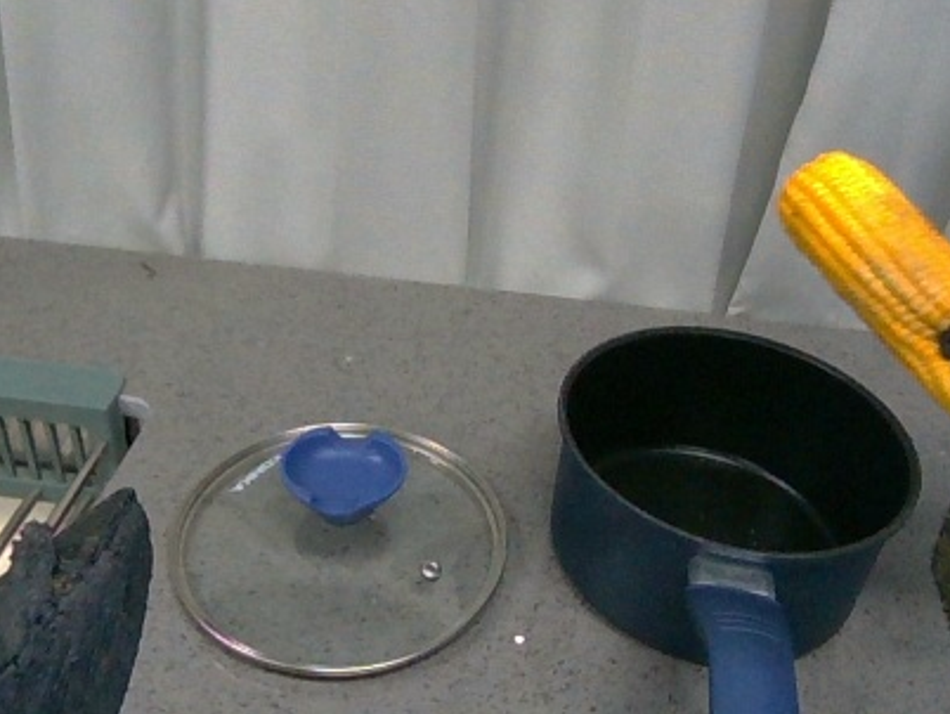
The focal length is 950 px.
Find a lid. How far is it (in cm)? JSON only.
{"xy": [341, 549], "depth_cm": 48.7}
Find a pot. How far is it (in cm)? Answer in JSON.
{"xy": [736, 481], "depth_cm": 54.2}
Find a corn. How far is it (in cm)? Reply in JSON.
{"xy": [844, 213], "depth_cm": 39.2}
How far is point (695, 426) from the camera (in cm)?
55.1
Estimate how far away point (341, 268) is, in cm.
73.0
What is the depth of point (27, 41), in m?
0.641
